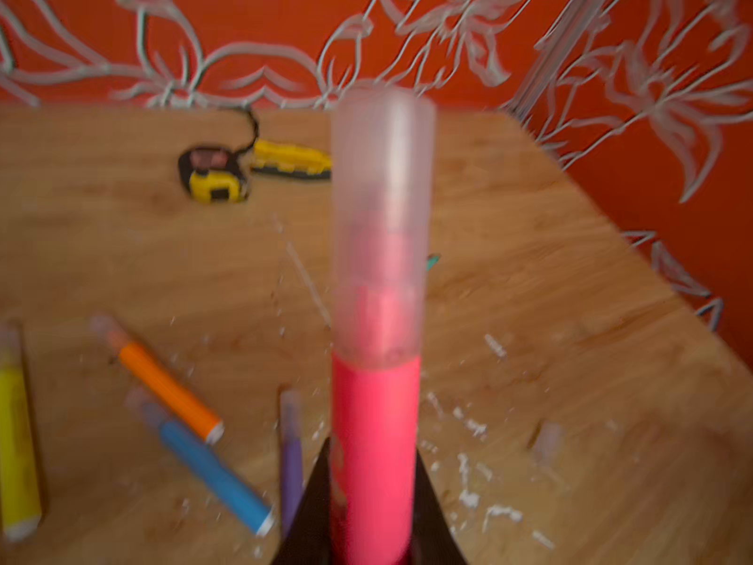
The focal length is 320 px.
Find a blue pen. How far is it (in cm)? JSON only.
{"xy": [248, 507], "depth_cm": 21.4}
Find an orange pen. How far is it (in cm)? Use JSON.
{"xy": [135, 358], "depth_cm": 24.4}
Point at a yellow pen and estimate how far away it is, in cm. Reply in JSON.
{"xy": [19, 487], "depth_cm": 19.1}
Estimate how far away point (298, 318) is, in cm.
30.9
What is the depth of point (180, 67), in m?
0.422
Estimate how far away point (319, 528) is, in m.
0.065
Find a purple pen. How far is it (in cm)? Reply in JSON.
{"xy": [289, 399], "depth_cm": 26.3}
